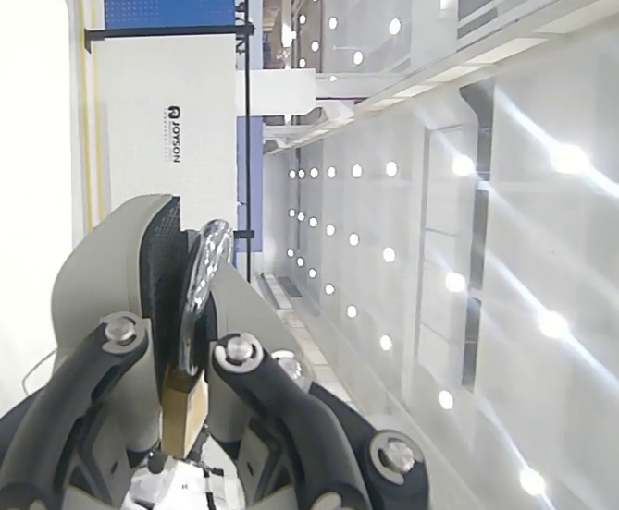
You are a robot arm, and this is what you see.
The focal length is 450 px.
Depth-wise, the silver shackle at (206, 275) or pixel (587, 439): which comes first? Of the silver shackle at (206, 275) and pixel (587, 439), the camera is closer to the silver shackle at (206, 275).
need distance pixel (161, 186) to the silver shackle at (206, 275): The real-world distance between pixel (161, 186) and the silver shackle at (206, 275) is approximately 3.12m.
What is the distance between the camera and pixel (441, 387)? Measured from the camera, pixel (441, 387) is 5.33m away.
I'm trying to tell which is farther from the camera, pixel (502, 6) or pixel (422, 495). Between pixel (502, 6) and pixel (422, 495), the more distant from the lens is pixel (502, 6).
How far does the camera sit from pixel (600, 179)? Judging by eye, pixel (600, 179) is 3.69m from the camera.
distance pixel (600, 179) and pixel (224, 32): The segment joining pixel (600, 179) and pixel (224, 32) has a length of 2.90m.
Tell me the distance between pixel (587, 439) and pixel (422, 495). The actual distance between pixel (587, 439) and pixel (422, 495) is close to 4.51m.
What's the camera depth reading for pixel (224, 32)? From the viewpoint of this photo, pixel (224, 32) is 2.90m away.
